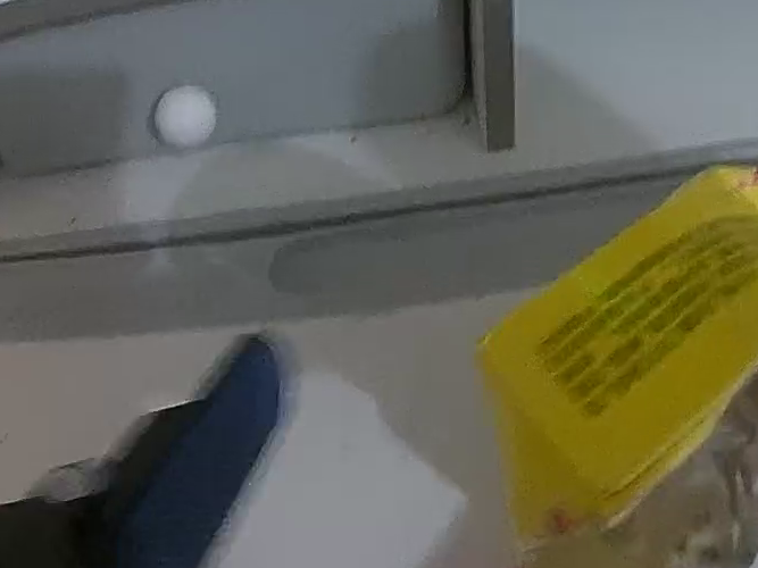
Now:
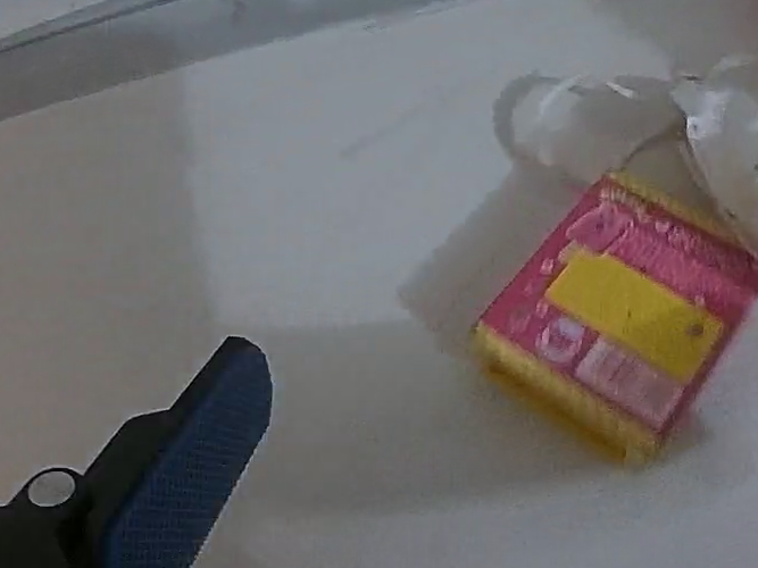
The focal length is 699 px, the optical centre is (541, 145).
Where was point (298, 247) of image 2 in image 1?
[300, 540]
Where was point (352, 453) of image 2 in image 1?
out of view
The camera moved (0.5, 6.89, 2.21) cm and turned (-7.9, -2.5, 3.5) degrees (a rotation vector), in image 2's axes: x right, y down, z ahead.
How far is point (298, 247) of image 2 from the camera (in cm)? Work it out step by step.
Match in image 1: (300, 540)
Lens distortion: too large to triangulate
Depth by eye ≈ 16.6 cm
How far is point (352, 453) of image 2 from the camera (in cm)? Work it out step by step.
Match in image 1: out of view, so can't triangulate
Depth by eye ≈ 13.3 cm
